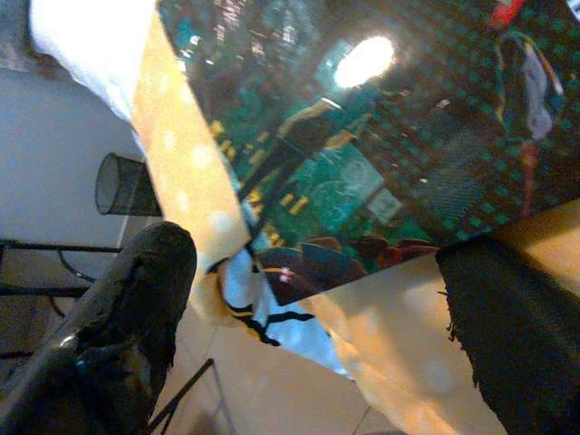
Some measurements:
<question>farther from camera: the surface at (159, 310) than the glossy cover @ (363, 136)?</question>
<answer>nope</answer>
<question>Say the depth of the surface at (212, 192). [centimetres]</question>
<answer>15.5 cm</answer>
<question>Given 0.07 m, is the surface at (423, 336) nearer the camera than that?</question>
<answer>nope</answer>
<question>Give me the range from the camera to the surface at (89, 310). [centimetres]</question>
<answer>6.3 cm</answer>
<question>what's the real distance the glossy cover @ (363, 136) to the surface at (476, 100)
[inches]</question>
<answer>1.2 in</answer>
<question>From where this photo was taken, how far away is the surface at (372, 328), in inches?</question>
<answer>5.0 in</answer>
